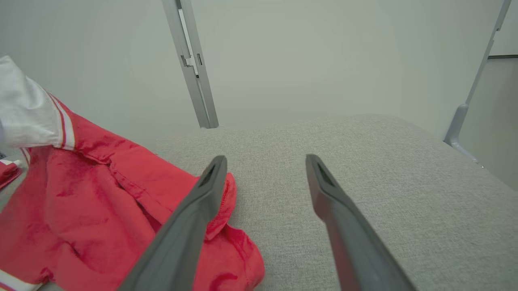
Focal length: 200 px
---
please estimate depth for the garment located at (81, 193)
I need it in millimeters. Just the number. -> 243
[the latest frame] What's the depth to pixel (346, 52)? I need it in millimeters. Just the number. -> 636
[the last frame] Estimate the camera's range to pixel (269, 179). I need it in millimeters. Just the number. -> 278
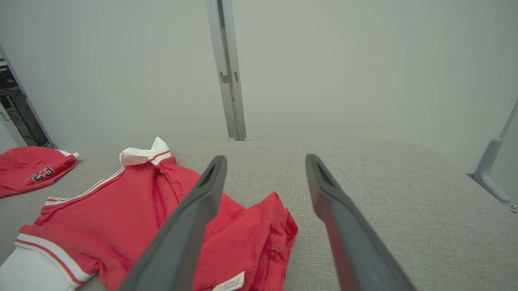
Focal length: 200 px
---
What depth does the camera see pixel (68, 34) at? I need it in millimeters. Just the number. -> 723
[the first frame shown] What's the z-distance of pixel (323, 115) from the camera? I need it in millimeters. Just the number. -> 746
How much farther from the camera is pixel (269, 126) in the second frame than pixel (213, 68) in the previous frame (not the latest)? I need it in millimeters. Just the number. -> 121
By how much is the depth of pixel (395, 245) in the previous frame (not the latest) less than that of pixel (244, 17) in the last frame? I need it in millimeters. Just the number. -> 440
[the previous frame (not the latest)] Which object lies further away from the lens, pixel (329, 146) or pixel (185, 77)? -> pixel (185, 77)
